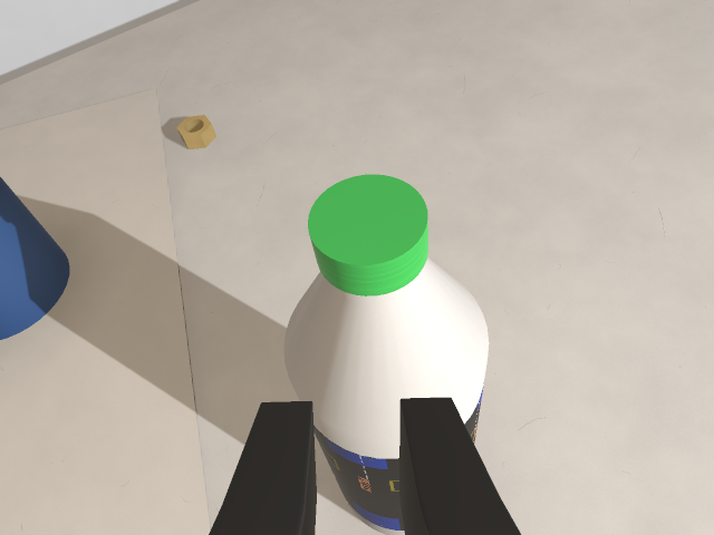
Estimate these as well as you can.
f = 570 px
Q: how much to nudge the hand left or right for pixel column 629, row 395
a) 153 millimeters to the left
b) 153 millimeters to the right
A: b
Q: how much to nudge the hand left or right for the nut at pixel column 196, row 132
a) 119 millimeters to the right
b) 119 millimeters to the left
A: b
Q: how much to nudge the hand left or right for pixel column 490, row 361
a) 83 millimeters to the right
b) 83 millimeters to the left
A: a
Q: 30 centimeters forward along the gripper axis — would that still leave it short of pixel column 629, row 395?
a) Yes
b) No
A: b
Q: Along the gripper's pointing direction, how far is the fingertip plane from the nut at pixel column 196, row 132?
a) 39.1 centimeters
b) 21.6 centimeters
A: a
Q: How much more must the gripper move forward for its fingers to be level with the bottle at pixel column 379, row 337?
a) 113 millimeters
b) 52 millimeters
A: b
